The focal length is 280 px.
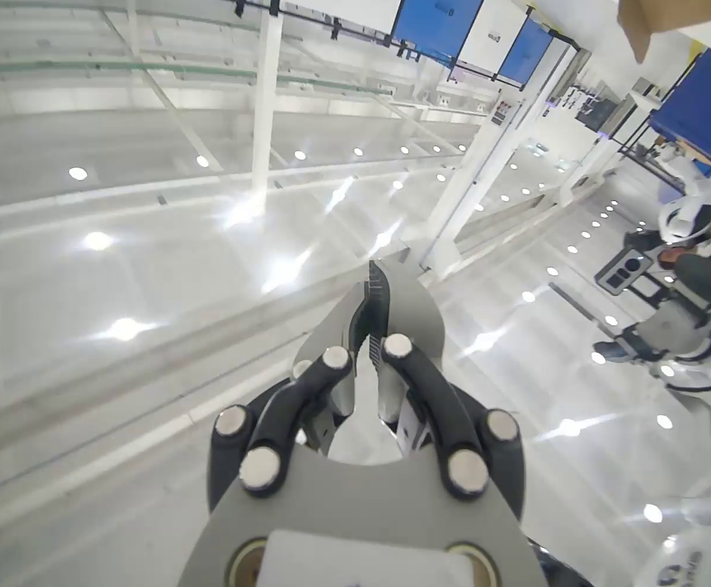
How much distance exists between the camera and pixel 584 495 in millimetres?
3282

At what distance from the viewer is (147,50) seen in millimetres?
4004

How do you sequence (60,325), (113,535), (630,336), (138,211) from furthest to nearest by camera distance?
1. (138,211)
2. (60,325)
3. (113,535)
4. (630,336)

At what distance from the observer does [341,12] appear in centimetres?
266.1

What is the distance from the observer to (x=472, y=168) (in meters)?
4.95

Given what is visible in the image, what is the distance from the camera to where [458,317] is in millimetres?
4966

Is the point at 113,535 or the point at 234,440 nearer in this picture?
the point at 234,440

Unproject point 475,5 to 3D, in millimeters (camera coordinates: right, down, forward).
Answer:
(1569, -3750, 3266)

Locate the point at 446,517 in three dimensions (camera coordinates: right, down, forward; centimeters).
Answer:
(1.7, 4.2, 5.2)

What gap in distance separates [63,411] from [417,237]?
560.2 centimetres

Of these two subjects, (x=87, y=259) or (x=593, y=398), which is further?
(x=593, y=398)

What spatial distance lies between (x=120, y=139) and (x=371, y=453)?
6.05 meters

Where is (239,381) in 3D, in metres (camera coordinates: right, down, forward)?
(-1.481, 1.151, 3.708)

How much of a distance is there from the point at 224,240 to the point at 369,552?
482.8 cm

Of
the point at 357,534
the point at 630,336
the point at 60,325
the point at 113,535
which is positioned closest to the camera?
the point at 357,534

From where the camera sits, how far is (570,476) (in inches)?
134.75

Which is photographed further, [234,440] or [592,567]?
[592,567]

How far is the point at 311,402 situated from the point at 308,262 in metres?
4.61

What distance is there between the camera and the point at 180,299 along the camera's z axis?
3.79m

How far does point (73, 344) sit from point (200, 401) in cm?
160.4

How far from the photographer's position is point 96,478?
2.72m

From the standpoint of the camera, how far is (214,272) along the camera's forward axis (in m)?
4.10

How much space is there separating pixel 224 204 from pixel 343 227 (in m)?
2.08
